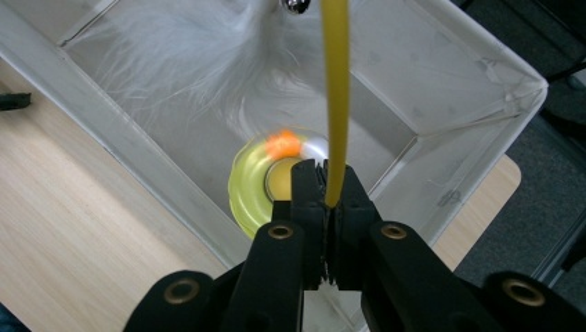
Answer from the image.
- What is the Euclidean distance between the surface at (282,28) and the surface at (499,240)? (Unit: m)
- Roughly 1.110 metres.
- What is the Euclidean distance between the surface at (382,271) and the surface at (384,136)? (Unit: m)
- Roughly 0.381 metres.
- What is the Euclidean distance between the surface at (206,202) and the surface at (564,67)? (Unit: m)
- Roughly 1.517 metres.
